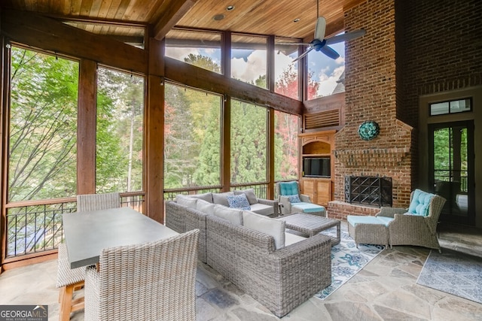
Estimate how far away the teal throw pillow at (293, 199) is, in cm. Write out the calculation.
Endpoints: (286, 196), (301, 201)
Actual size ≈ 38.9 cm
Size in pixels = √((301 − 286)² + (201 − 196)²) = 16 px
Focal length ≈ 230 px
Depth = focal length × actual size / size in pixels = 230 × 38.9 / 16 = 559.2 cm
